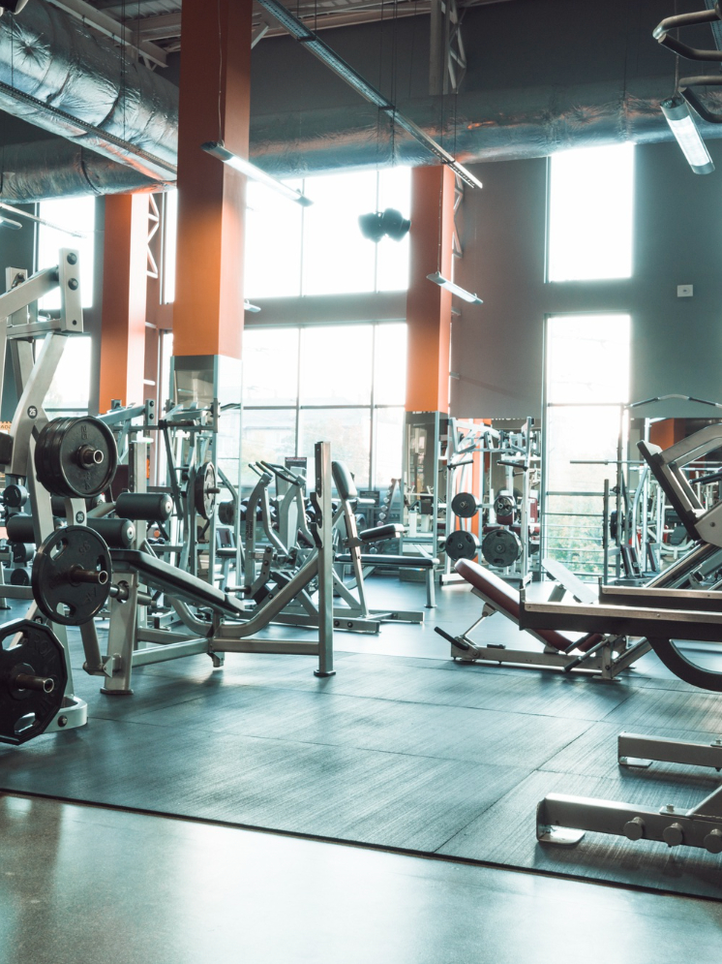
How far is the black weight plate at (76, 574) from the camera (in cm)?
376.6
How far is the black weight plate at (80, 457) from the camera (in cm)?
364.8
